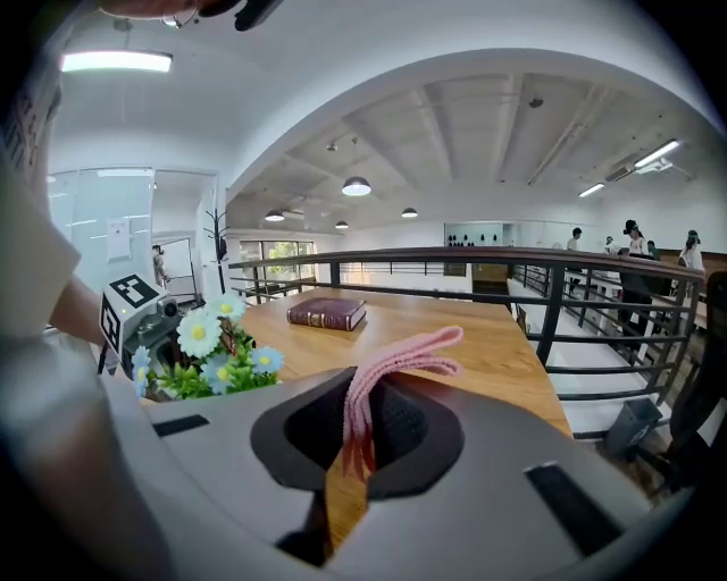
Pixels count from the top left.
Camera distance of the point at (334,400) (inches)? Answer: 3.1 inches
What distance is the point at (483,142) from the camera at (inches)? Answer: 100.4 inches
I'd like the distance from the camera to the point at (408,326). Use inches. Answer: 18.6 inches
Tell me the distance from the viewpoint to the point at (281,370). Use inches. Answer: 11.4 inches
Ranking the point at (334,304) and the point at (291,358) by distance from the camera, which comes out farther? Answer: The point at (334,304)
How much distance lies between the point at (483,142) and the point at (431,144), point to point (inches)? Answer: 44.7 inches
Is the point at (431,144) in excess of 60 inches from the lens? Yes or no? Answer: Yes
